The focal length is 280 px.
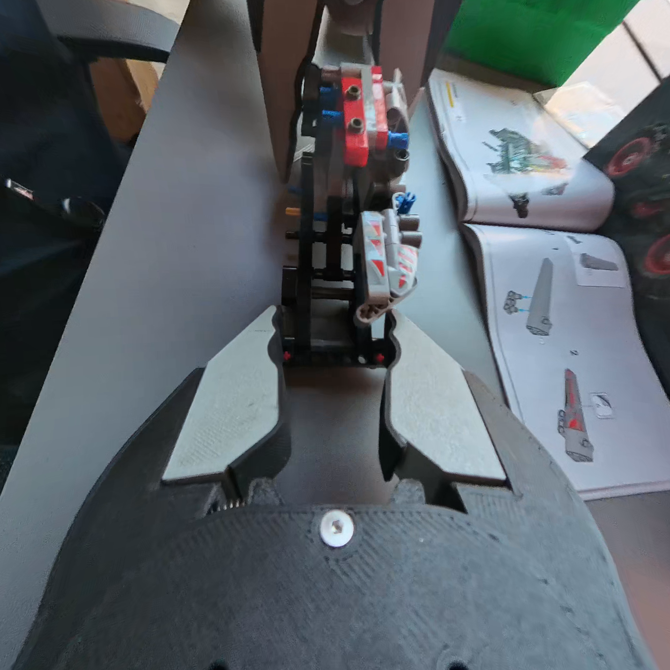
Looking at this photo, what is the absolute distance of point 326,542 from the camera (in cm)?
4.9

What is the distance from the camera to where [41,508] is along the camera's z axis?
0.119 m

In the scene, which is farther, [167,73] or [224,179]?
[167,73]

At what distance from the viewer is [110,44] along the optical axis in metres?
0.351

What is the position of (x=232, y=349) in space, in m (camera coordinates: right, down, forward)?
(-0.037, 0.005, 0.101)

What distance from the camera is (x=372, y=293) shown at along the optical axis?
105mm

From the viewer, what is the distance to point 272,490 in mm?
58

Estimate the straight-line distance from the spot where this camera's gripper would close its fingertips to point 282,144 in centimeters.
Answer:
10.9

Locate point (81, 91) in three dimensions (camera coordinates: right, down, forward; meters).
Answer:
(-0.240, -0.230, 0.266)

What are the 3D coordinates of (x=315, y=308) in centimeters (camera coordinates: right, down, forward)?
(-1.2, -1.6, 17.1)

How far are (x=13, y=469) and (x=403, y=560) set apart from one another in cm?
17.0

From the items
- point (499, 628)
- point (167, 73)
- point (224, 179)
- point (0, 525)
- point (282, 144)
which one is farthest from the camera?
point (167, 73)

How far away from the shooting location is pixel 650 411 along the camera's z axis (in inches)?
7.43

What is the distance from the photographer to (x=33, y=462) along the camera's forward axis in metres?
0.124

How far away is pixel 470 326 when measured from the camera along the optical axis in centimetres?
19.0

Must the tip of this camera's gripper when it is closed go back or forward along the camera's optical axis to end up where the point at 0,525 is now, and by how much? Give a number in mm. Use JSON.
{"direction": "back", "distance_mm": 38}

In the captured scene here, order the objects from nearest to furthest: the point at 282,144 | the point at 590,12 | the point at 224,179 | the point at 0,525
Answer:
the point at 0,525 → the point at 282,144 → the point at 224,179 → the point at 590,12

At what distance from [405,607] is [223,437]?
0.050 meters

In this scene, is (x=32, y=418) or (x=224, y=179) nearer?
(x=32, y=418)

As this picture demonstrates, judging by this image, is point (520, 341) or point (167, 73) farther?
point (167, 73)

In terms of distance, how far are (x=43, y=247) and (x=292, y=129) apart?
0.231m

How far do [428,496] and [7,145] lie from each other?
0.349 metres

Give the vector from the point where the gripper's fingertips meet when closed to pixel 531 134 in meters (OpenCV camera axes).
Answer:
(0.194, -0.183, 0.124)

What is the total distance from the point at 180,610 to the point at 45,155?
0.344 meters

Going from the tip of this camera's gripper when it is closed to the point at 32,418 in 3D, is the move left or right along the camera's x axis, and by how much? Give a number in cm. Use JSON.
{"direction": "left", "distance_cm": 13.9}

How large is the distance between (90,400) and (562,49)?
50.1cm

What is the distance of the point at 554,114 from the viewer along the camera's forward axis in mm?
305
